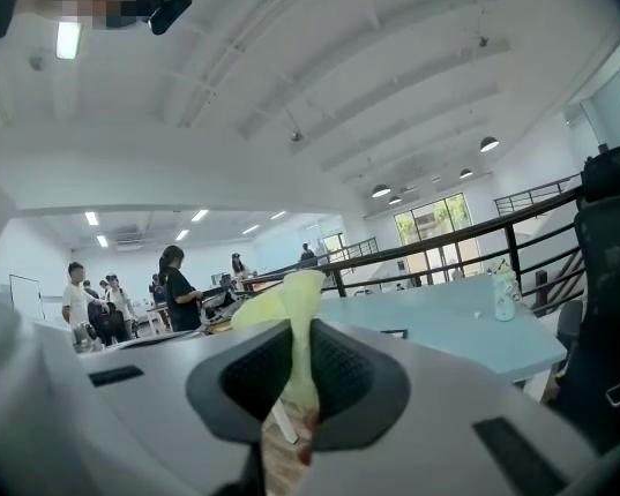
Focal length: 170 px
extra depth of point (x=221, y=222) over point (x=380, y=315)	4.81 meters.
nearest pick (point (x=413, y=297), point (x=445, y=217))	Point (x=413, y=297).
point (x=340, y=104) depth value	2.93 meters.
